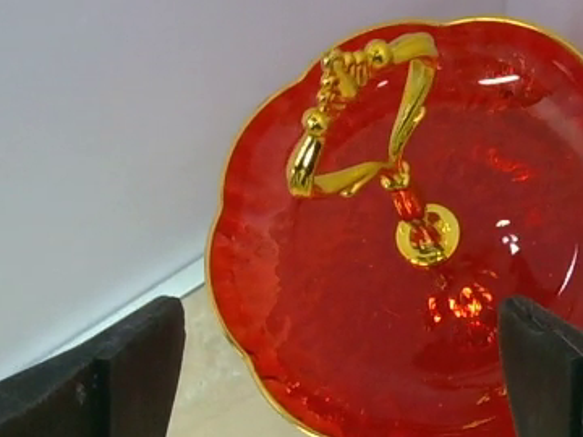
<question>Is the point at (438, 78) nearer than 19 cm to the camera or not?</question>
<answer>no</answer>
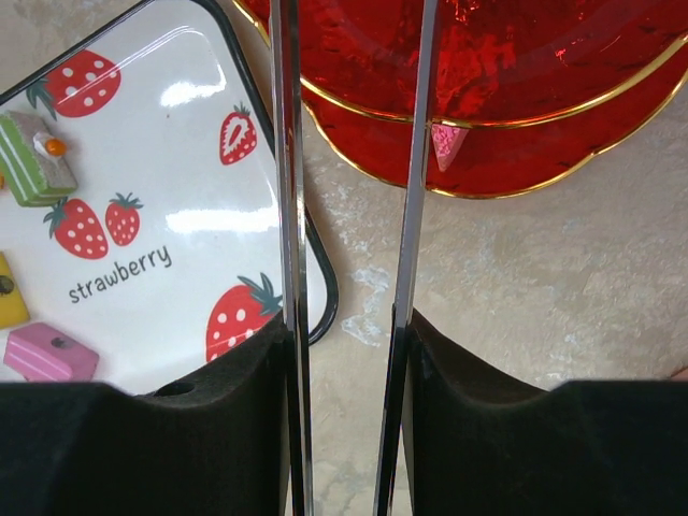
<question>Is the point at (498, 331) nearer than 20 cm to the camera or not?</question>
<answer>no</answer>
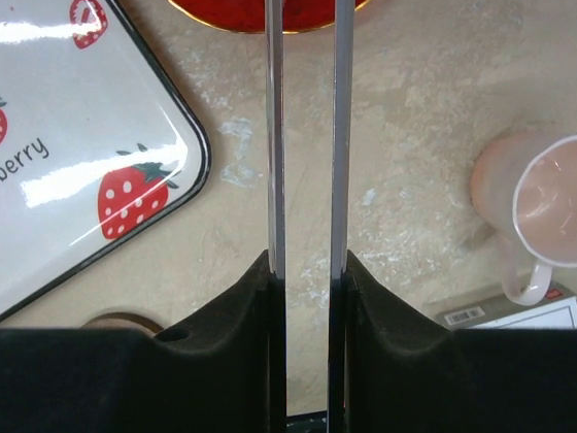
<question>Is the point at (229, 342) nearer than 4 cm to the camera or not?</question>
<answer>no</answer>
